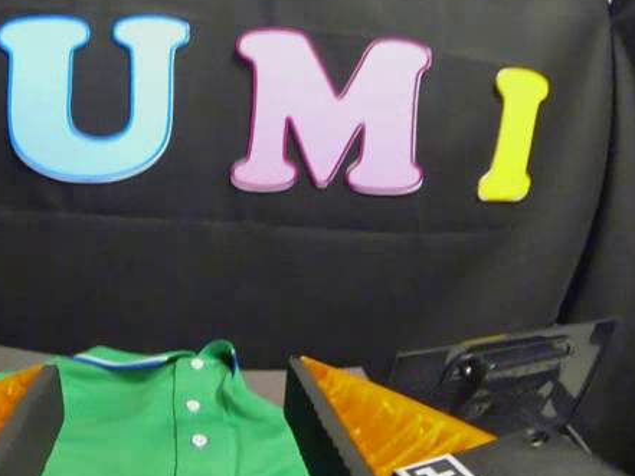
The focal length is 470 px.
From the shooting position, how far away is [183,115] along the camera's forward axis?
0.781 m

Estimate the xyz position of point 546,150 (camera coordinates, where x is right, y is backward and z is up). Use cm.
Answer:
(56.4, -102.4, 20.6)

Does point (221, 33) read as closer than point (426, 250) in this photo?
Yes

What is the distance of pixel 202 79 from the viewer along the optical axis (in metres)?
0.771

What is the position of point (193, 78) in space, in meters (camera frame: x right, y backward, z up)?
(-0.210, -0.766, 0.323)

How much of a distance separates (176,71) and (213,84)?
73 mm

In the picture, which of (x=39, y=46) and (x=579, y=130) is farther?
(x=579, y=130)

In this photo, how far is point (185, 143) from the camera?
797 mm

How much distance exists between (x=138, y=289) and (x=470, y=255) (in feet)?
2.339

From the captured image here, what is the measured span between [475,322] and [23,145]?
109.5 cm

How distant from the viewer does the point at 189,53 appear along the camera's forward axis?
2.462 feet

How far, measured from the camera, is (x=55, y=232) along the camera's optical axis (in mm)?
781

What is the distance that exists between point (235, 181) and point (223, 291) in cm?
24.8

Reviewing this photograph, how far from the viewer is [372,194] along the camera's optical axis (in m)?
0.924

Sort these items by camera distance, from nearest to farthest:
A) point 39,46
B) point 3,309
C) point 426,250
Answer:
point 39,46, point 3,309, point 426,250

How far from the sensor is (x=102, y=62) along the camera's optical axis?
0.710m

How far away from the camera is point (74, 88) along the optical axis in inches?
27.92
